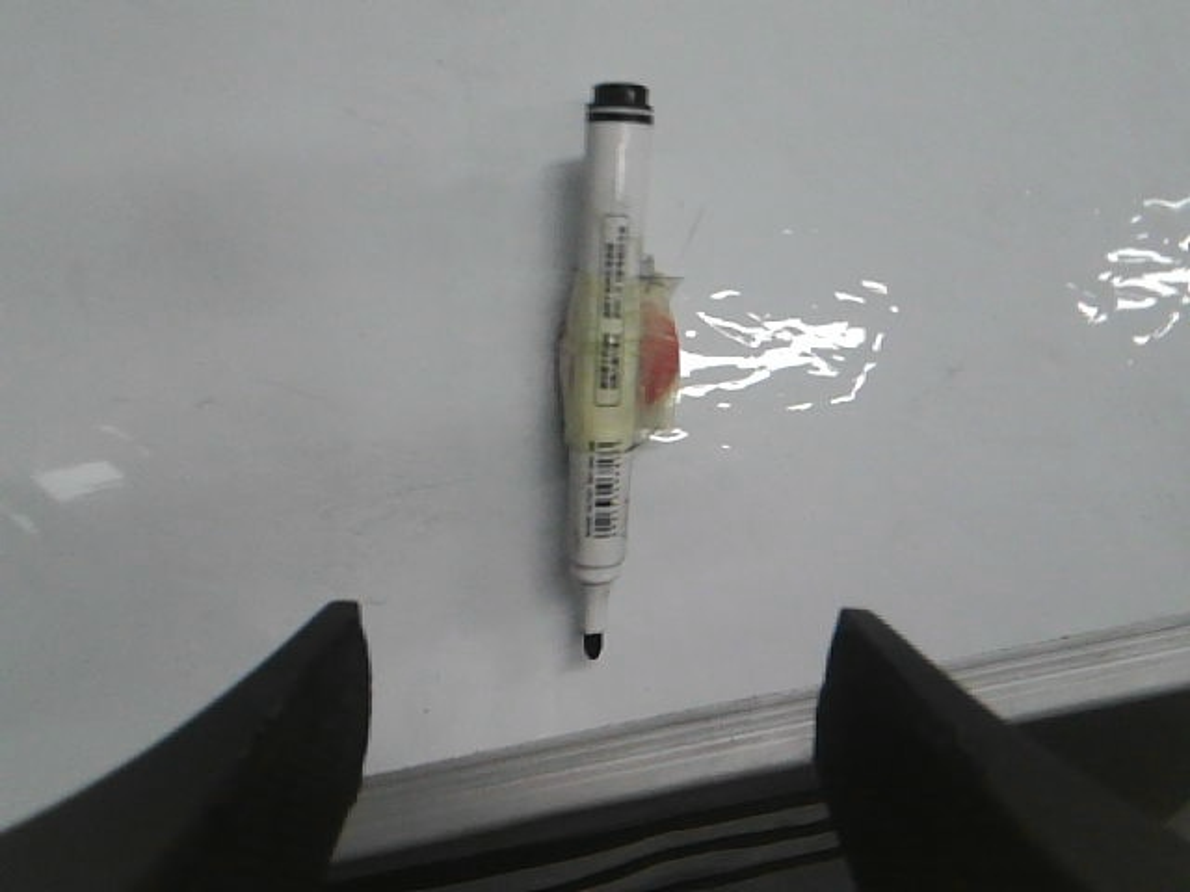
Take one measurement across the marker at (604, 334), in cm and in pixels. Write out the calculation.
Actual span ~ 13.5 cm
Endpoints: (585, 652), (620, 85)
Span in the image = sqrt((620 - 585)**2 + (652 - 85)**2) = 568 px
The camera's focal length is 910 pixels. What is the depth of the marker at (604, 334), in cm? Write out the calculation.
Depth = focal length * actual span / span in the image = 910 * 13.5 / 568 = 21.6 cm
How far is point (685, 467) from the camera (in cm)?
24.2
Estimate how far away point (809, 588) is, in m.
0.25
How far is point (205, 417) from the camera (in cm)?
22.8
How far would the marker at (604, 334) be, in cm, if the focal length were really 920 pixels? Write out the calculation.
Depth = focal length * actual span / span in the image = 920 * 13.5 / 568 = 21.9 cm
